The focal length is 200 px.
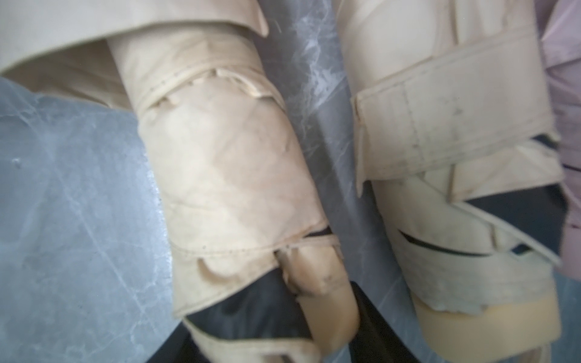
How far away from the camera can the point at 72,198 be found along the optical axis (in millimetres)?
94

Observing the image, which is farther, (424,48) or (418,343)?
(418,343)

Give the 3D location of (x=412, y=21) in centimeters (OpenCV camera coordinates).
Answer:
(4.0, -4.6, 6.3)

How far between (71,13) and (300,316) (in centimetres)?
9.2

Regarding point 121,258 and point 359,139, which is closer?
point 359,139

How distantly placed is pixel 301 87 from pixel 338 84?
0.063 feet

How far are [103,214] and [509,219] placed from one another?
16.0cm

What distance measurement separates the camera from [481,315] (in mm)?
78

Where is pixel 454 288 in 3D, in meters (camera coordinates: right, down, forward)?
(0.064, 0.038, 0.077)

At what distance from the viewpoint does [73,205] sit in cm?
9.4

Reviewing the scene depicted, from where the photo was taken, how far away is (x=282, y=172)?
0.060m

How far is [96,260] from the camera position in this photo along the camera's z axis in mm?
95

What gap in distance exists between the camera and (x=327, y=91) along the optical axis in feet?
0.335

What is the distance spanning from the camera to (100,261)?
3.73 inches

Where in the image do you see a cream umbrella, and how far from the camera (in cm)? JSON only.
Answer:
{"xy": [226, 163], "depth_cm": 5.4}

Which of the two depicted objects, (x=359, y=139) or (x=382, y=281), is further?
(x=382, y=281)

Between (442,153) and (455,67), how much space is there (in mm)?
24

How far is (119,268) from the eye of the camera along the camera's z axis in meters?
0.095
